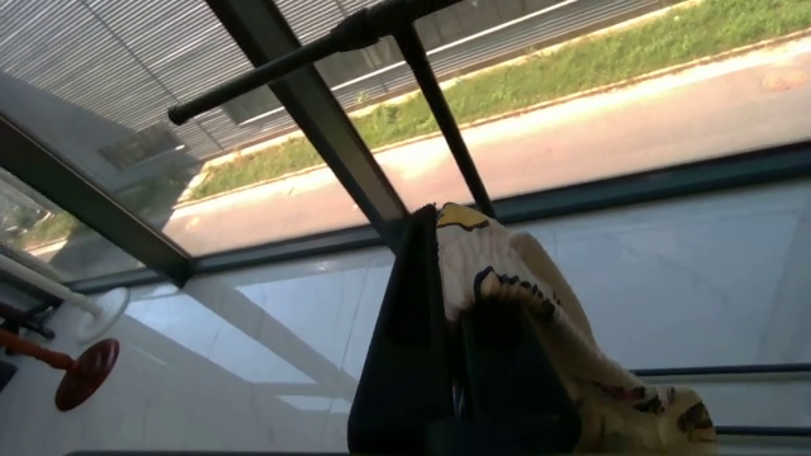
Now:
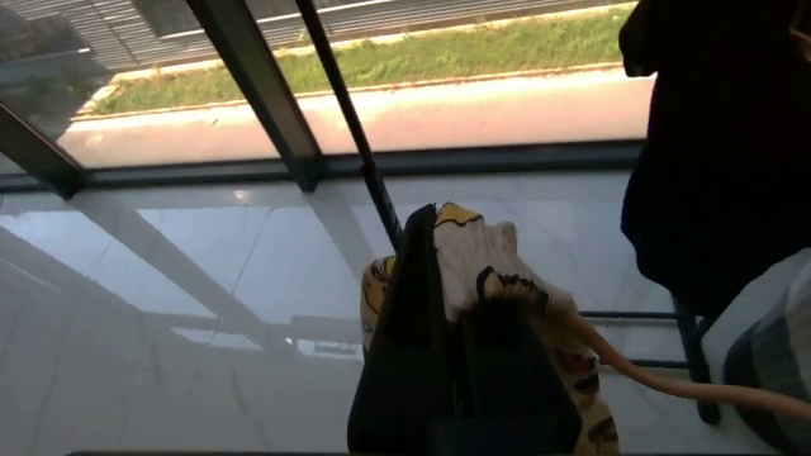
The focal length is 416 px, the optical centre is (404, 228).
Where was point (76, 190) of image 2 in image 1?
[187, 278]
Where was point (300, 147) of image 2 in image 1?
[386, 207]
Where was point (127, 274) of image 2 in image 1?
[242, 350]
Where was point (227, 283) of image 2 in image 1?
[335, 350]
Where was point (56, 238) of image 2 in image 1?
[177, 321]
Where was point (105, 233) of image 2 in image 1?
[218, 312]
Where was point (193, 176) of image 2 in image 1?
[289, 249]
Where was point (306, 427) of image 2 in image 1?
out of view
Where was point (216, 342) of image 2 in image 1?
[333, 412]
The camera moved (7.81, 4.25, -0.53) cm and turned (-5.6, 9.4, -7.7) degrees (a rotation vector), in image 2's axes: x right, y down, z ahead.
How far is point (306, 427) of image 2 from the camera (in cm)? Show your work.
In image 1: out of view, so can't triangulate
Depth ≈ 103.6 cm
